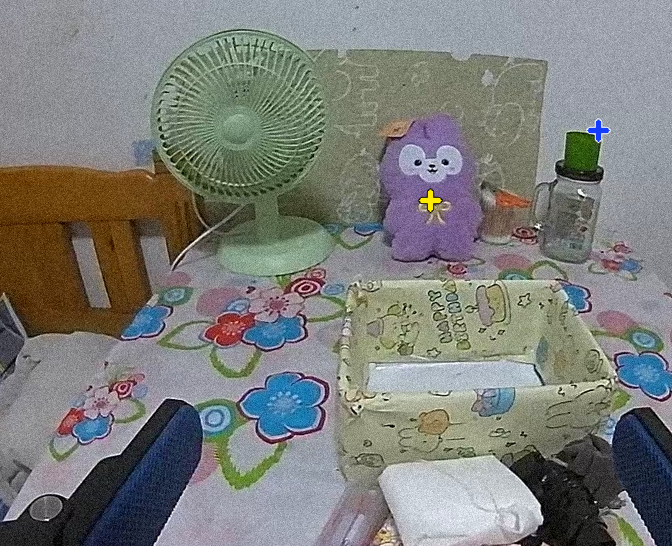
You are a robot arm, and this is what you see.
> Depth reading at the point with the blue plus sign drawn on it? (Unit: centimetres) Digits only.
70.6
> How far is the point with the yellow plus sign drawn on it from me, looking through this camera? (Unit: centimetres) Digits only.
66.4
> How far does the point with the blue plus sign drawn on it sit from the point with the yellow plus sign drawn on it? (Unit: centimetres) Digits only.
33.0
